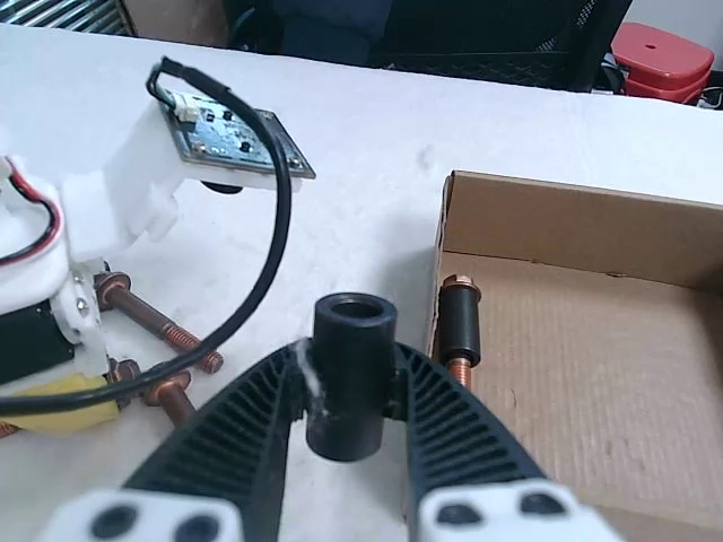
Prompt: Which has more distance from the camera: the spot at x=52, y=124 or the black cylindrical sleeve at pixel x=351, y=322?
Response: spot at x=52, y=124

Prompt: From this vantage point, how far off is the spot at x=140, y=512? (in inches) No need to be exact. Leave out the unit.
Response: 3

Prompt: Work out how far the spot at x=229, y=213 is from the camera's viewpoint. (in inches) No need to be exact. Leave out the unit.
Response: 14

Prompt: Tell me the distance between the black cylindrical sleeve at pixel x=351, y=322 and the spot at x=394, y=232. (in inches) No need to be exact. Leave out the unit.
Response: 9

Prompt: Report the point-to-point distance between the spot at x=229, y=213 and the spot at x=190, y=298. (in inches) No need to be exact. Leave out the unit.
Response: 3

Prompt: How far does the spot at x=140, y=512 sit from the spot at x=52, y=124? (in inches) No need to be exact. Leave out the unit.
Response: 17

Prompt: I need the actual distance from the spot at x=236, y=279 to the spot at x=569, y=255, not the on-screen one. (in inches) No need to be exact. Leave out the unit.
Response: 8

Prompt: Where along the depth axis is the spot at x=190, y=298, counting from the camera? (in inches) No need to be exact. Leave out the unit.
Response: 12

